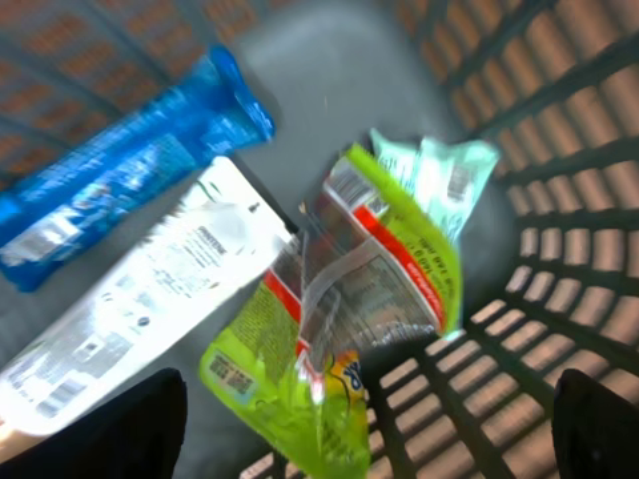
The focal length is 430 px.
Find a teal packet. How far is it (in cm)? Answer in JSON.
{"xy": [439, 170], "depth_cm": 26.8}
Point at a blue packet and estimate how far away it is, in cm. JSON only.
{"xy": [37, 224], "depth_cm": 24.8}
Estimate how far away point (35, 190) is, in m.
0.246
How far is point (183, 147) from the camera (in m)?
0.259
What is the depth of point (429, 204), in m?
0.265
